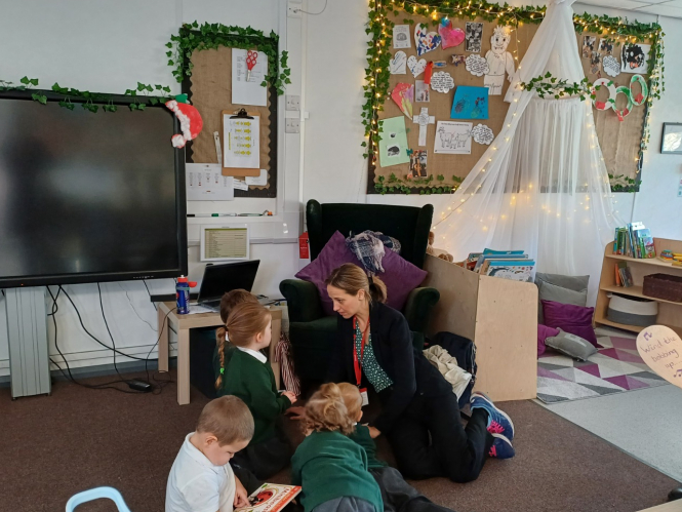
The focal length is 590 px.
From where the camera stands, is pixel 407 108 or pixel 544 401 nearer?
pixel 544 401

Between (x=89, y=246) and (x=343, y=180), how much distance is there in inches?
69.8

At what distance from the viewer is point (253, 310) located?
2.35 m

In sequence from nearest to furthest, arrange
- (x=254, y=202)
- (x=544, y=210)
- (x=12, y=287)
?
(x=12, y=287)
(x=254, y=202)
(x=544, y=210)

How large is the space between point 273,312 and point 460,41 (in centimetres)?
253

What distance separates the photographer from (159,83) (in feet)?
11.7

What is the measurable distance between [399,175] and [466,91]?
2.74 ft

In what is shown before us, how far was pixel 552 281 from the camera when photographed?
191 inches

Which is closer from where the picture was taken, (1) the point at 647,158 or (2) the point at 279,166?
(2) the point at 279,166

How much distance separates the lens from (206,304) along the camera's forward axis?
3461 mm

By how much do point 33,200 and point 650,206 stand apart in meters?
5.08

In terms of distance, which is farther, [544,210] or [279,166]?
[544,210]

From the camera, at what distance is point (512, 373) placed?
11.2 ft

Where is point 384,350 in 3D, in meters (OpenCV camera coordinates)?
(0.19, 0.41, 2.61)

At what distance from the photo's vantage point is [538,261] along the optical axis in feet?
15.8

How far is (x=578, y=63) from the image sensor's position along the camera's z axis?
4.53 meters

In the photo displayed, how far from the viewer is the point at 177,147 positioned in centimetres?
336

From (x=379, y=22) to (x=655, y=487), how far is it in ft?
10.6

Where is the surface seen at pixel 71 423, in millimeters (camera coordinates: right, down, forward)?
(-1370, 849, 2989)

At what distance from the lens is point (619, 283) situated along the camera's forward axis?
4.98m

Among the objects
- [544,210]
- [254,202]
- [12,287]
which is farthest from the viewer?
[544,210]

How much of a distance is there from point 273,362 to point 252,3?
2235mm

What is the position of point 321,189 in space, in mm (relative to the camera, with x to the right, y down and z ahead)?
(-137, -467, 4163)
